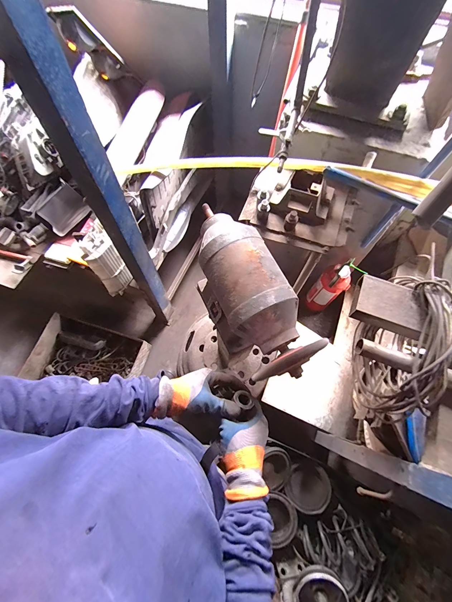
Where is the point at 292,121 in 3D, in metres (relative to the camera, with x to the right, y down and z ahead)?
(0.181, -0.489, 0.737)

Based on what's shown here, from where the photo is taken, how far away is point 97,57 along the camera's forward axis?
1.299 m

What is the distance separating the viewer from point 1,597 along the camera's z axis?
16.7cm

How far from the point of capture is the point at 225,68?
117.0 cm

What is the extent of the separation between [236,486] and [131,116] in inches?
61.65

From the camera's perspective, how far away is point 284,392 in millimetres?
1200

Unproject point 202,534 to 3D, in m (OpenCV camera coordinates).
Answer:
(-0.029, 0.280, 0.324)

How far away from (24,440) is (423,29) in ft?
3.471

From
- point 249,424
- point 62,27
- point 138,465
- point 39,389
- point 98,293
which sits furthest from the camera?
point 98,293

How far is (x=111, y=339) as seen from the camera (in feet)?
4.958

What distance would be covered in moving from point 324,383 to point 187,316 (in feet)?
2.656

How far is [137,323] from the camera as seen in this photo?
1581mm

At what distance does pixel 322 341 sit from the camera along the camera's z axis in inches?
16.10

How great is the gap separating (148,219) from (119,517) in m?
1.122

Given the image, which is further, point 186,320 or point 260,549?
point 186,320

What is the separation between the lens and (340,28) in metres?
0.631

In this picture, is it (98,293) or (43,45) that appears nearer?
(43,45)

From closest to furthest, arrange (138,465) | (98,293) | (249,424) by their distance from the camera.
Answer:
(138,465), (249,424), (98,293)

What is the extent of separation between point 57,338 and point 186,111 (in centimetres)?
137.1

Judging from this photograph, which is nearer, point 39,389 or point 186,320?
point 39,389

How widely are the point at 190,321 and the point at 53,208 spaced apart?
0.932 meters

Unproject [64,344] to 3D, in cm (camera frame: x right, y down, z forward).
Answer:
(-89.9, 24.5, 150.5)

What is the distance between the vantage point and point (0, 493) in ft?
0.689
